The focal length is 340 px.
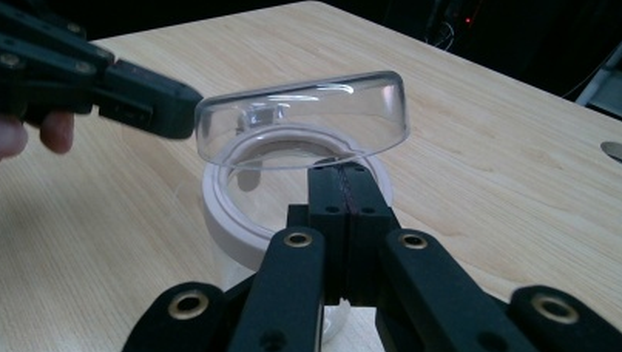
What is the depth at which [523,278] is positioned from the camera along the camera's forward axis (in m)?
0.227

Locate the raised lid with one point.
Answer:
(306, 122)

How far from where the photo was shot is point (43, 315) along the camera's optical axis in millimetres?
176

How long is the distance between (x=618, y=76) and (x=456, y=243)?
4.982ft

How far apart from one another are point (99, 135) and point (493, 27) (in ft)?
5.804

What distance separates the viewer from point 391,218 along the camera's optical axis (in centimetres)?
8.0

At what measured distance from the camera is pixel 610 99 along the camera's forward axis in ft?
4.251

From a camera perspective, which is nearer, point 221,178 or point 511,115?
point 221,178

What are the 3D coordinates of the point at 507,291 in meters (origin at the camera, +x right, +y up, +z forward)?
(0.128, -0.075, 0.218)

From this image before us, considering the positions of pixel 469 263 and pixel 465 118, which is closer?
pixel 469 263

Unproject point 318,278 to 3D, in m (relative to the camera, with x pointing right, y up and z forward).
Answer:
(0.001, -0.019, 0.062)

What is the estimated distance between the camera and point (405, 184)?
0.285 metres

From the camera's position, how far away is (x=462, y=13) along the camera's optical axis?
1741 millimetres

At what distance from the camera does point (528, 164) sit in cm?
32.5

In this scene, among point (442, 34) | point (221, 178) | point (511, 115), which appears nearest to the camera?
point (221, 178)

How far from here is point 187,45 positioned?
17.50 inches

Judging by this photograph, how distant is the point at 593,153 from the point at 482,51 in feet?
4.922

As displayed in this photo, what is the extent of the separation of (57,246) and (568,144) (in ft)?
1.535
